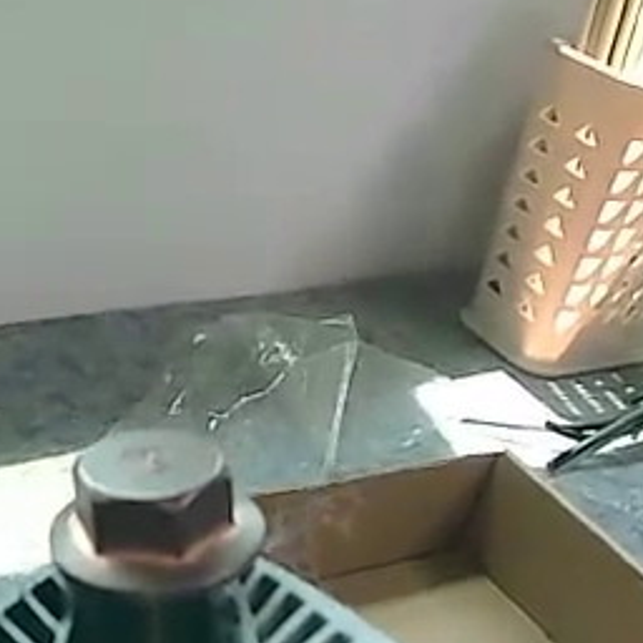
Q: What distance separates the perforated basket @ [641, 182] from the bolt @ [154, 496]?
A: 54.0 cm
